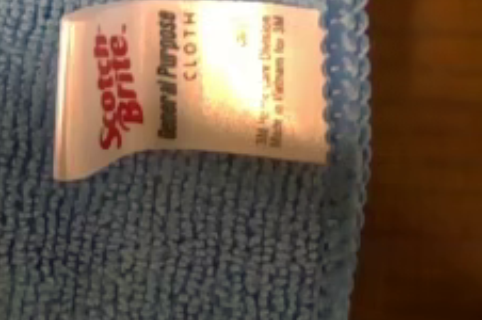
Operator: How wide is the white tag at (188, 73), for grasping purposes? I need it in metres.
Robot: 0.019
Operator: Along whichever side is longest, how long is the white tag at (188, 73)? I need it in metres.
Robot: 0.033
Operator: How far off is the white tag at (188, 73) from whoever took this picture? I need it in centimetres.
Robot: 8.9
